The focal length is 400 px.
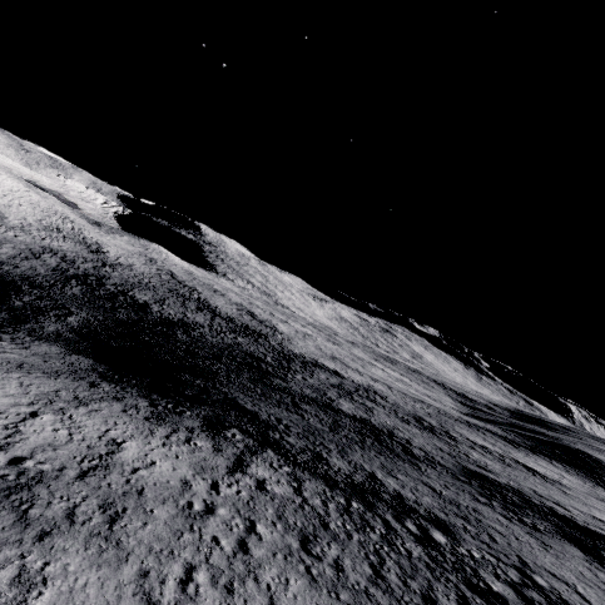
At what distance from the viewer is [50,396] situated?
22579 millimetres

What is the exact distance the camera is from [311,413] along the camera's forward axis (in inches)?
1465

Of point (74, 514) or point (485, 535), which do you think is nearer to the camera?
point (74, 514)

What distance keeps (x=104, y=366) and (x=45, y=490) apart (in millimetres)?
25381

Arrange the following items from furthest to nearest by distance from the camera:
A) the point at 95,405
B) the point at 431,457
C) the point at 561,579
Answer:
the point at 431,457 > the point at 95,405 > the point at 561,579

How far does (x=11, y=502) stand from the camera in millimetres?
11329

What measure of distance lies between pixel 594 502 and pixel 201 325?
5929 centimetres

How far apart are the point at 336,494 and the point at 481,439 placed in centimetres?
4457

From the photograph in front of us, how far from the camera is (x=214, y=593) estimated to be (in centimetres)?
1033

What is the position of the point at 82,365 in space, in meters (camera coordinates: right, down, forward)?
(-18.22, 5.37, 34.22)

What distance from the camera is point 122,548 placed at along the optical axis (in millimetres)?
10886

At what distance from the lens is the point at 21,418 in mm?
17816

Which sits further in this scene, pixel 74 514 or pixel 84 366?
pixel 84 366

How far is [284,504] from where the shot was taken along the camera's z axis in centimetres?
1719

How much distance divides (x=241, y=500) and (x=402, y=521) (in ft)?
28.0

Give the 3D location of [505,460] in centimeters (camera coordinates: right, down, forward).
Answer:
(2431, 1902, 4622)

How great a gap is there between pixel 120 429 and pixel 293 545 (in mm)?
11046

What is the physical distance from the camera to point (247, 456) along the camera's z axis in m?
21.7

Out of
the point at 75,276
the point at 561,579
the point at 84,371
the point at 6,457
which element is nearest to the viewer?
the point at 6,457

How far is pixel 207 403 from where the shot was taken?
3098 cm

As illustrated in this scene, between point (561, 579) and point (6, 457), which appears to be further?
point (561, 579)

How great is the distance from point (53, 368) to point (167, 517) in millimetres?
21790

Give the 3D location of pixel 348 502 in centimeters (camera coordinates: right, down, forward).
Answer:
(235, 1005, 1961)
